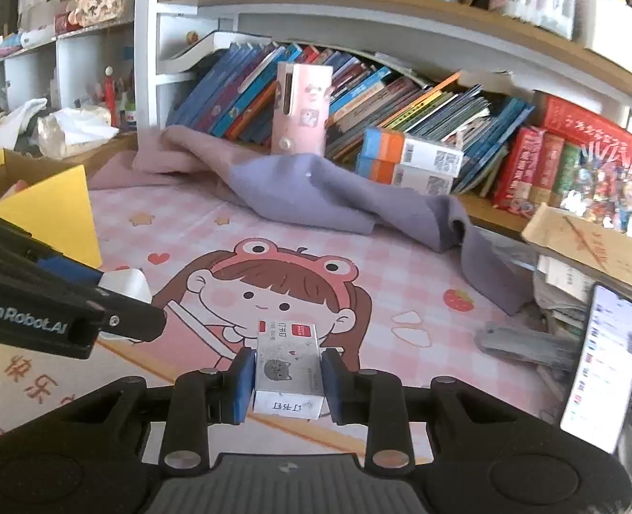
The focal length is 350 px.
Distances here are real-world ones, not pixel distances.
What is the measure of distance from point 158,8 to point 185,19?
124 millimetres

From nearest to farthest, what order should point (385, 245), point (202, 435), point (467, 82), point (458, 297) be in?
1. point (202, 435)
2. point (458, 297)
3. point (385, 245)
4. point (467, 82)

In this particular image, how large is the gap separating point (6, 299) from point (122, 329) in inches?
2.85

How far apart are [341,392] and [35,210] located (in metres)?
0.301

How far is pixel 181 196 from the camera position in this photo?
495mm

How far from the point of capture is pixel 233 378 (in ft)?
0.333

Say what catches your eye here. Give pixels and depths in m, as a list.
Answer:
- small white staple box (287, 369): 0.134 m
- plug (125, 283): 0.160 m

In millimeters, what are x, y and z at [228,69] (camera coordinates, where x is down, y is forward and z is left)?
(-344, 570, 152)

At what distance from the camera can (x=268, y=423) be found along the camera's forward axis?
0.222 metres

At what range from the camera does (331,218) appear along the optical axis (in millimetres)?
448

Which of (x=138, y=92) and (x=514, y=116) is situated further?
(x=138, y=92)

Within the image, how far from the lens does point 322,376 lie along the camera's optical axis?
129 mm

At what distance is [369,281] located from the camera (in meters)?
0.377

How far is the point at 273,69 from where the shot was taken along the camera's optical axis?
54.2 centimetres

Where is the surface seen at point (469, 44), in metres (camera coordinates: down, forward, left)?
(-0.389, 0.522, -0.290)

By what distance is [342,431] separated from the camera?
0.735 feet

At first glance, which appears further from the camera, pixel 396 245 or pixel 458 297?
pixel 396 245

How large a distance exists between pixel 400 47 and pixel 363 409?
672 millimetres
